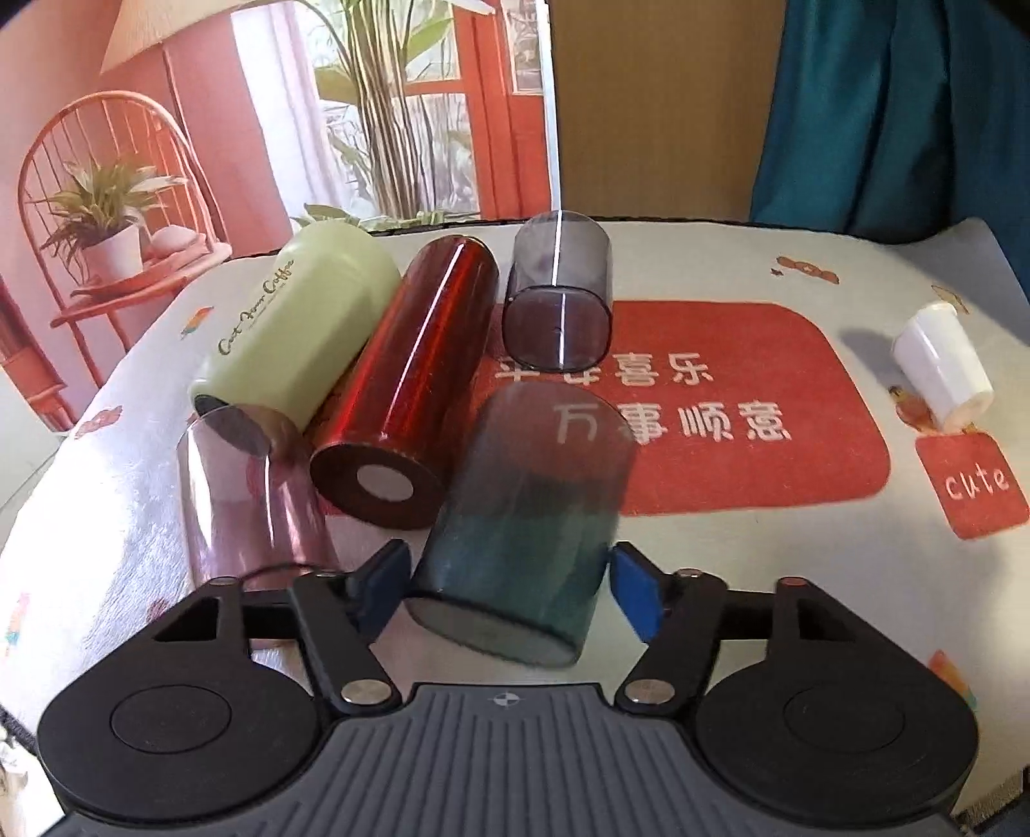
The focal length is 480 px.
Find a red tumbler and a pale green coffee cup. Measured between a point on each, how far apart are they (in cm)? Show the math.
Red tumbler: pixel (412, 380), depth: about 20.8 cm
Pale green coffee cup: pixel (302, 321), depth: about 23.2 cm
Gap in the image plane: about 7.5 cm
Depth gap = 23.2 - 20.8 = 2.4 cm
Total distance = sqrt(gap in the image plane^2 + depth gap^2) = sqrt(7.5^2 + 2.4^2) = 7.9 cm
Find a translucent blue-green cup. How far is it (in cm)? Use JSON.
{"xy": [521, 522], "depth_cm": 13.0}
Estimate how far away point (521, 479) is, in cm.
13.7
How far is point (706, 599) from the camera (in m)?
0.09
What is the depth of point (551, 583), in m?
0.12
